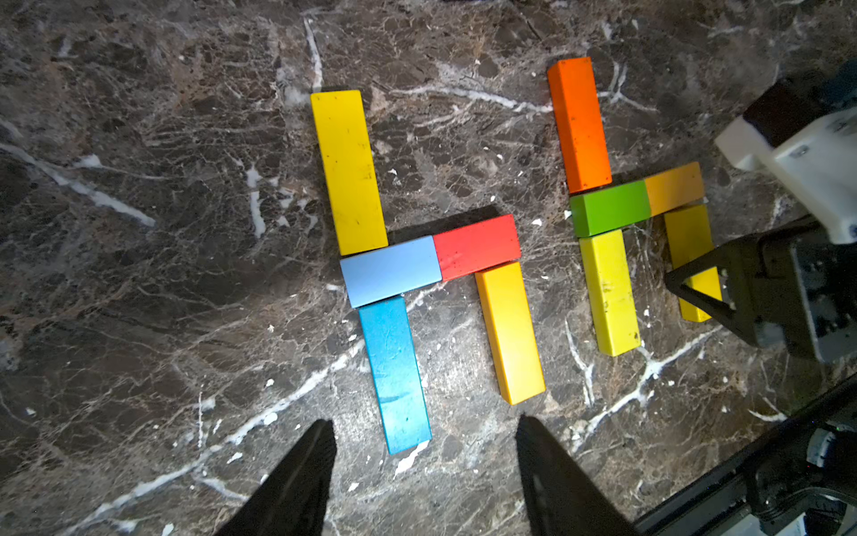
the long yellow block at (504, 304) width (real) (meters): 0.032
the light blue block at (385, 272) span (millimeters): 59
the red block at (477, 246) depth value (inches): 7.9
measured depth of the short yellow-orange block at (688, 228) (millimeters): 254
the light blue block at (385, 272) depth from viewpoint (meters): 0.186
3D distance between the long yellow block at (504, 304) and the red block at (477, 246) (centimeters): 4.2
